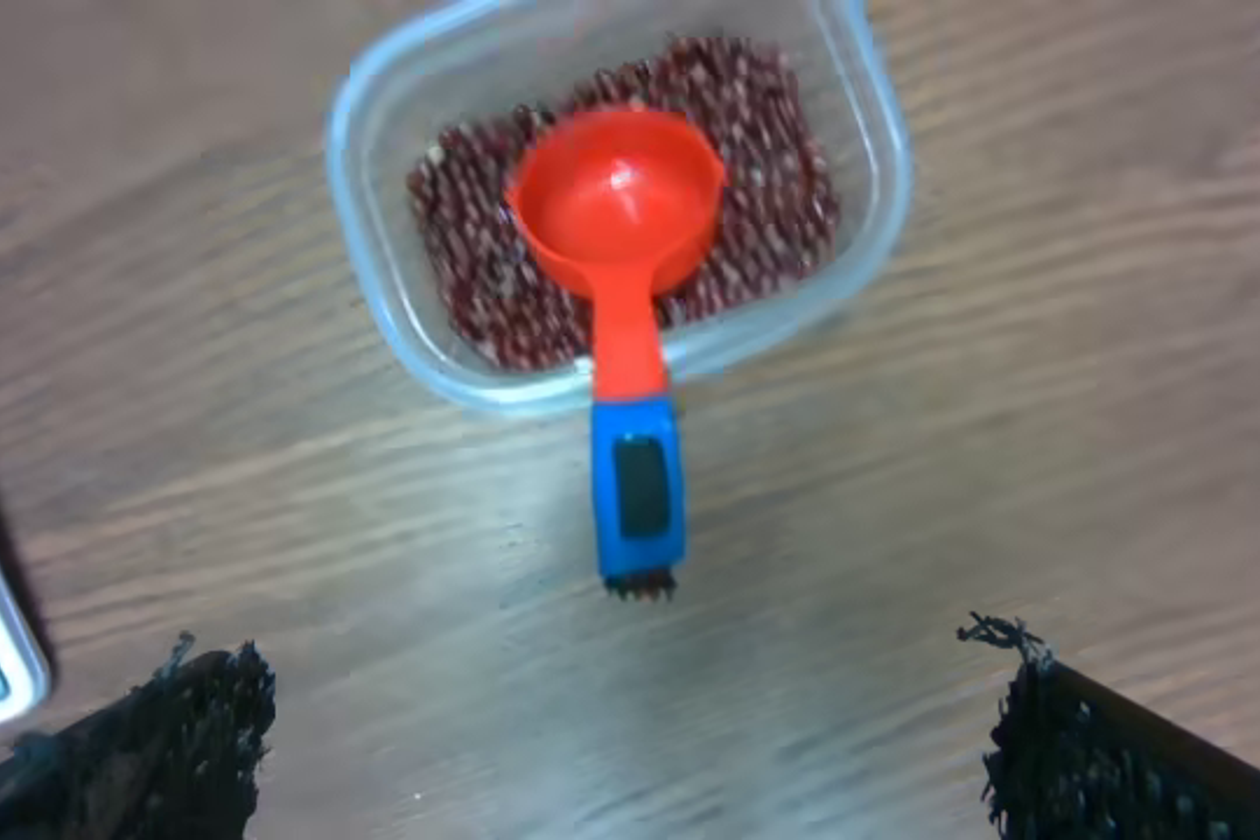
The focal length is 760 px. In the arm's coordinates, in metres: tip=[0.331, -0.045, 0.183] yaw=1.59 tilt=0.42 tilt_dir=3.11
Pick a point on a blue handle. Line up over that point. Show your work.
Blue handle: pixel (635, 439)
Spot straight below the gripper: (635, 553)
Offset right in the picture ≈ 0.000 m
Offset up in the picture ≈ 0.028 m
Picture right, in the arm's axes = (cos(yaw), sin(yaw)) = (cos(1.59), sin(1.59)) = (-0.019, 1.000)
Picture up, in the arm's axes = (-sin(yaw), cos(yaw)) = (-1.000, -0.019)
Move = offset right × picture right + offset up × picture up = 0.000 × (-0.019, 1.000) + 0.028 × (-1.000, -0.019) = (-0.028, -0.001) m
New position = tip + move = (0.331, -0.045) + (-0.028, -0.001) = (0.303, -0.046) m
Distance to move = √((-0.028)² + (-0.001)²) = 0.028 m
Lined up before moving (within 0.02 m)? 0.028 ≥ 0.02, so no
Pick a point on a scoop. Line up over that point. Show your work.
Scoop: pixel (614, 197)
Spot straight below the gripper: (635, 553)
Offset right in the picture ≈ -0.007 m
Offset up in the picture ≈ 0.107 m
Picture right, in the arm's axes = (cos(yaw), sin(yaw)) = (cos(1.59), sin(1.59)) = (-0.019, 1.000)
Picture up, in the arm's axes = (-sin(yaw), cos(yaw)) = (-1.000, -0.019)
Move = offset right × picture right + offset up × picture up = -0.007 × (-0.019, 1.000) + 0.107 × (-1.000, -0.019) = (-0.107, -0.009) m
New position = tip + move = (0.331, -0.045) + (-0.107, -0.009) = (0.224, -0.054) m
Distance to move = √((-0.107)² + (-0.009)²) = 0.107 m
Lined up before moving (within 0.02 m)? 0.107 ≥ 0.02, so no
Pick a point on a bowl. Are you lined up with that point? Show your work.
Bowl: pixel (486, 57)
Spot straight below the gripper: (635, 553)
Offset right in the picture ≈ -0.045 m
Offset up in the picture ≈ 0.141 m
Picture right, in the arm's axes = (cos(yaw), sin(yaw)) = (cos(1.59), sin(1.59)) = (-0.019, 1.000)
Picture up, in the arm's axes = (-sin(yaw), cos(yaw)) = (-1.000, -0.019)
Move = offset right × picture right + offset up × picture up = -0.045 × (-0.019, 1.000) + 0.141 × (-1.000, -0.019) = (-0.140, -0.048) m
New position = tip + move = (0.331, -0.045) + (-0.140, -0.048) = (0.191, -0.093) m
Distance to move = √((-0.140)² + (-0.048)²) = 0.148 m
Lined up (within 0.02 m)? 0.148 ≥ 0.02, so no
